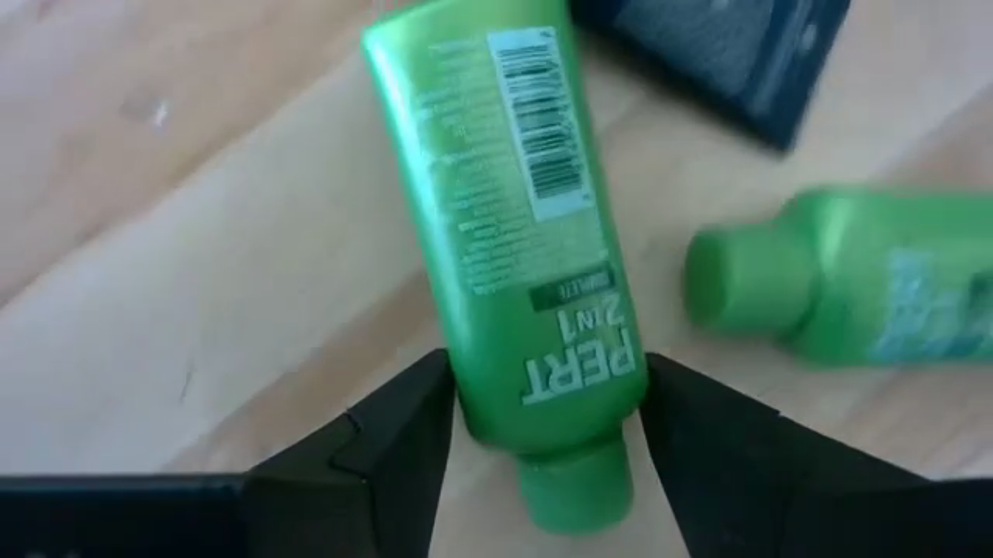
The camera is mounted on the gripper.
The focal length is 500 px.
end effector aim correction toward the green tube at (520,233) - 0.7 centimeters to the left / 3.5 centimeters up
